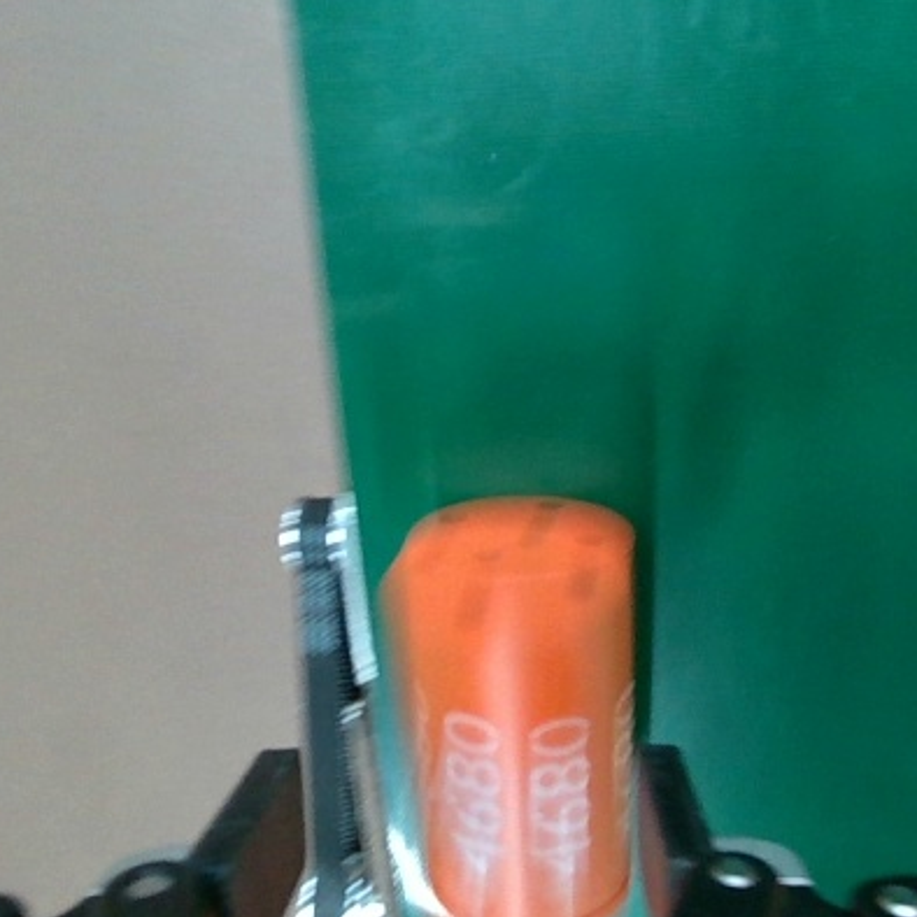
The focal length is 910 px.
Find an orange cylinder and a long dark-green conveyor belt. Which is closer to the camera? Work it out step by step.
Orange cylinder: at (510, 722), depth ≈ 13.5 cm
Long dark-green conveyor belt: at (755, 231), depth ≈ 16.9 cm
Compare the depths: 13.5 < 16.9
Answer: orange cylinder
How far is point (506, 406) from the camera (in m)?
0.184
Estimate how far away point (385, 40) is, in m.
0.165
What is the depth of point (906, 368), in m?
0.174
